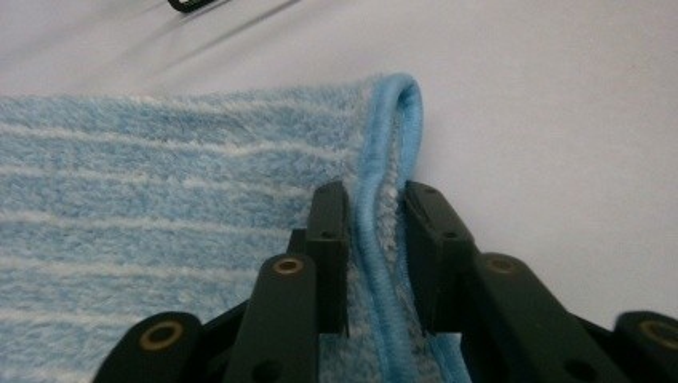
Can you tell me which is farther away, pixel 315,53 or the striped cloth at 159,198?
The farther one is pixel 315,53.
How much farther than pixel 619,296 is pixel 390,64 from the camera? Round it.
Pixel 390,64 sits 4 centimeters further back.
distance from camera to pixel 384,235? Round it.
That's 9 centimeters.
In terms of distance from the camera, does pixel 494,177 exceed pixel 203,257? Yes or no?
Yes.
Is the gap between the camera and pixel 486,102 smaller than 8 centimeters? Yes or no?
No.
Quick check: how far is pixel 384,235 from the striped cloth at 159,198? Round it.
Somewhere around 6 centimeters.
